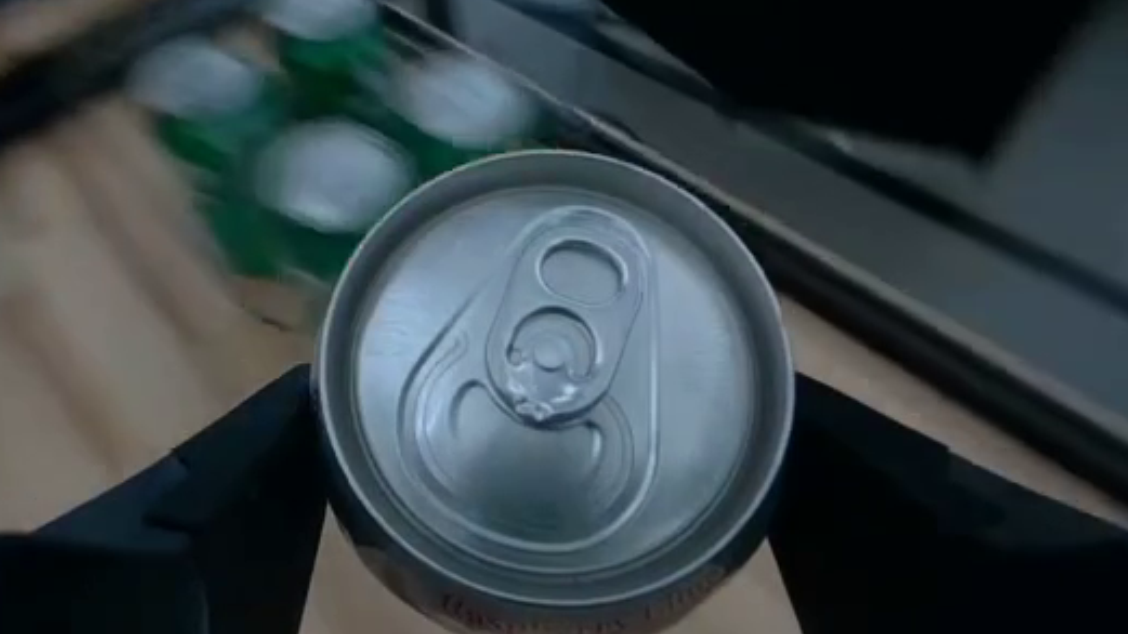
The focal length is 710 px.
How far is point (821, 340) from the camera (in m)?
0.355
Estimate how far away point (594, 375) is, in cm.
8.1
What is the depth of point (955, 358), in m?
0.331
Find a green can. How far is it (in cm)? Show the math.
Position in the image: (215, 100)
Endpoints: (188, 177), (282, 123)
Size in the image = sqrt((282 - 188)^2 + (177 - 123)^2) = 108 px
True size: about 5.2 cm
Distance from the camera = focal length * true size / size in the image = 710 * 5.2 / 108 = 34.2 cm
